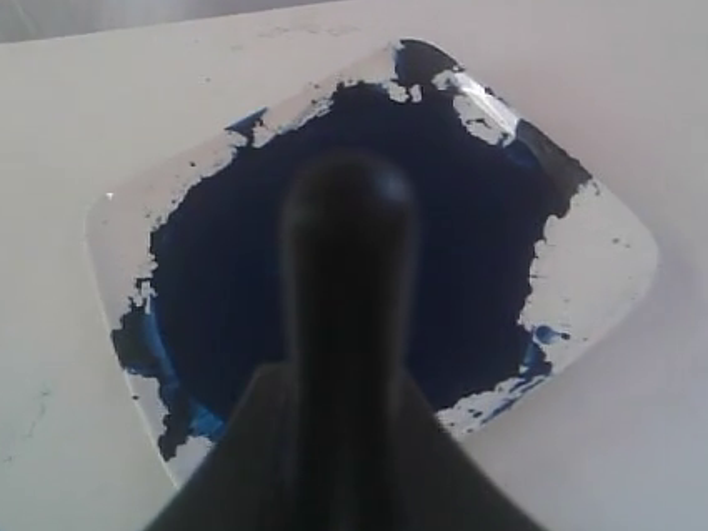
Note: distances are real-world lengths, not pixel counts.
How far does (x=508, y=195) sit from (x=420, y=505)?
36.3 centimetres

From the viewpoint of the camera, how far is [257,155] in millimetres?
498

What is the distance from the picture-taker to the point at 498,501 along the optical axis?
8.4 cm

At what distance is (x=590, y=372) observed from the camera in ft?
1.22

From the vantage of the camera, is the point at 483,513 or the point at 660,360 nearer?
the point at 483,513

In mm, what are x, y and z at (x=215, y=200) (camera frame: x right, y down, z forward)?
(-82, -38, 480)

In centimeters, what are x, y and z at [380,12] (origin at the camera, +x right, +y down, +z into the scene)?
(1.9, -18.0, 57.6)

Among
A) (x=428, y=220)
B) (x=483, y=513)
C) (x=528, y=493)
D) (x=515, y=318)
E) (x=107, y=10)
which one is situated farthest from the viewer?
(x=107, y=10)

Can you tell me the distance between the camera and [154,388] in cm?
39.7

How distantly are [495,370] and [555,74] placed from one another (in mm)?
215

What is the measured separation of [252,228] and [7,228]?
0.550ft

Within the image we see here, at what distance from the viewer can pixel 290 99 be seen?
0.51 metres

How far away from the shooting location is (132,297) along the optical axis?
0.44 m

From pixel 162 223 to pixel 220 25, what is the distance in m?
0.21

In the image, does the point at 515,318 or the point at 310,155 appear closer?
the point at 515,318

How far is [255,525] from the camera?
7.8 cm

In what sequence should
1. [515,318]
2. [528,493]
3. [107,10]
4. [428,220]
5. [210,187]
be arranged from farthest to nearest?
[107,10] > [210,187] > [428,220] > [515,318] > [528,493]

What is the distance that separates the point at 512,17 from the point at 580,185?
0.18m

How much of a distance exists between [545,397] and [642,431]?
0.132 feet

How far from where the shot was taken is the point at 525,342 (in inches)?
14.76

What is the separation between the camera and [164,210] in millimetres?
479

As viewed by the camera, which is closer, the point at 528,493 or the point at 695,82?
the point at 528,493

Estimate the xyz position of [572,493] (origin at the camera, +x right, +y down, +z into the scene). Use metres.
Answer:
(0.087, 0.091, 0.341)
